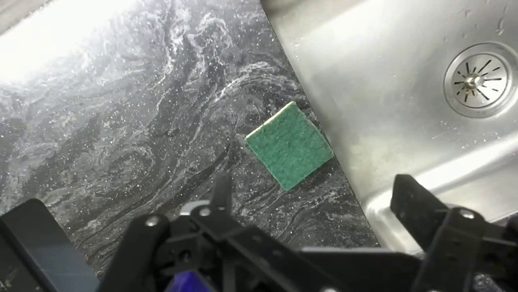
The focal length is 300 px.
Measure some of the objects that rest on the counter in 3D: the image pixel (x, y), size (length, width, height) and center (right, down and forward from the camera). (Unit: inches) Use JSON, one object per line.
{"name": "green sponge", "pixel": [289, 145], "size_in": [3.2, 2.8, 0.6], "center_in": [1.4, 0.0, 13.6]}

